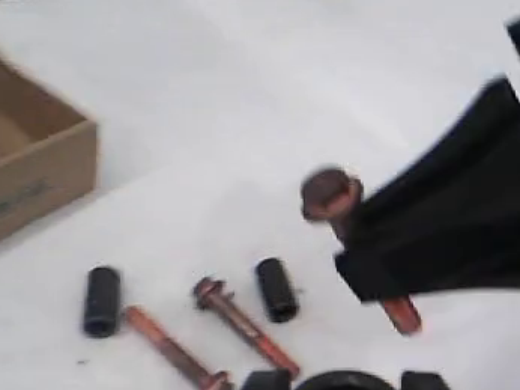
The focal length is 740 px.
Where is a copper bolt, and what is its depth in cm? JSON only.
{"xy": [208, 292], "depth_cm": 39.1}
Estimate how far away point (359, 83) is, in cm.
58.3
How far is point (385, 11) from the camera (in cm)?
65.9
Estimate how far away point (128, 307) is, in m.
0.378
